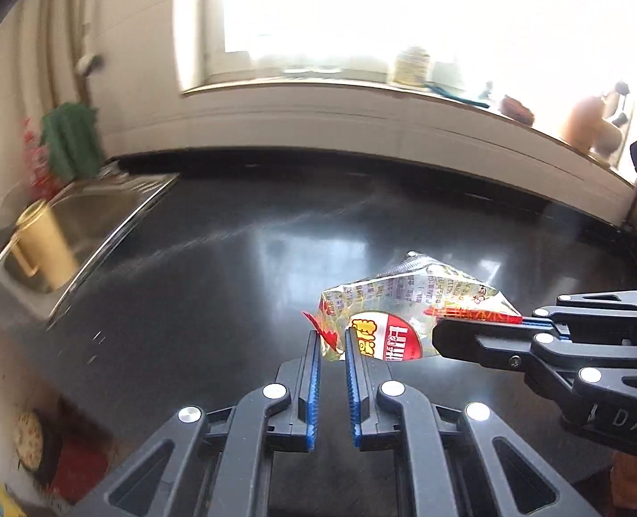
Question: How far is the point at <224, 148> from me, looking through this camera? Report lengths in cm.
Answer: 51.4

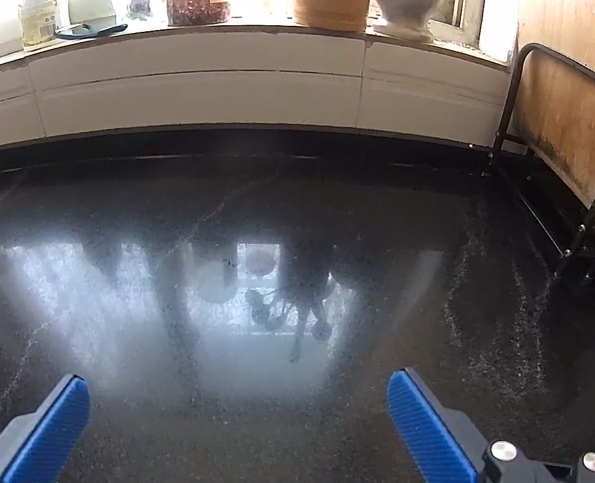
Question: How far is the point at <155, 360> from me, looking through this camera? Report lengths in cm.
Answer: 24.2

